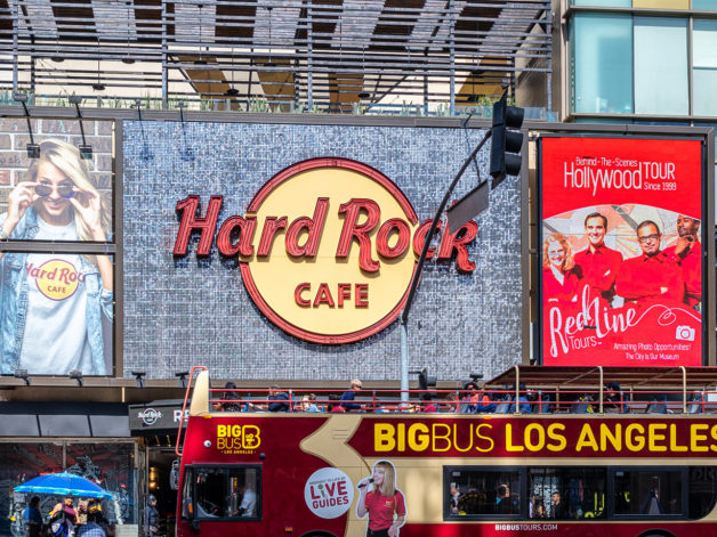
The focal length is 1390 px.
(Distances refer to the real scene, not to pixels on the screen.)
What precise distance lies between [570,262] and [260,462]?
1469 centimetres

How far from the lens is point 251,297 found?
113 feet

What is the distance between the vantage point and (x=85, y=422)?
34182 mm

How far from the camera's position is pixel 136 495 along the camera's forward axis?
34880 millimetres

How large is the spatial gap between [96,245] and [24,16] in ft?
22.0

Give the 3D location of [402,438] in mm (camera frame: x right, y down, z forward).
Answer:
(698, 2682, 22058)

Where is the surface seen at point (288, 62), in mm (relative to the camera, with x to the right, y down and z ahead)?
(-2072, -6094, 40961)

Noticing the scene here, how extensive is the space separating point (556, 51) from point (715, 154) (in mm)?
5119

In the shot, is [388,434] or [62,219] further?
[62,219]

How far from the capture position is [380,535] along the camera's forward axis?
21.9 metres

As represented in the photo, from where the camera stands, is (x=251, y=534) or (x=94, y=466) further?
(x=94, y=466)

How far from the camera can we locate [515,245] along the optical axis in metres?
35.1

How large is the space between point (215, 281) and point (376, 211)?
4330 mm

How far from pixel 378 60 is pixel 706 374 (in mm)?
19791

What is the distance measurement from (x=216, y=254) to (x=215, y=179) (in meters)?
1.88

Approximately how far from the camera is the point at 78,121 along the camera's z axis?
1356 inches

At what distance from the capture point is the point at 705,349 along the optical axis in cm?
3457

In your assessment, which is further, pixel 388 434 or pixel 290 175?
pixel 290 175

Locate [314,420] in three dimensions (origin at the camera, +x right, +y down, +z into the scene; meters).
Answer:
(-0.68, 2.38, 21.99)

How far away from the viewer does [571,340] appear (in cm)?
3434

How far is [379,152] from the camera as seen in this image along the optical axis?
1383 inches
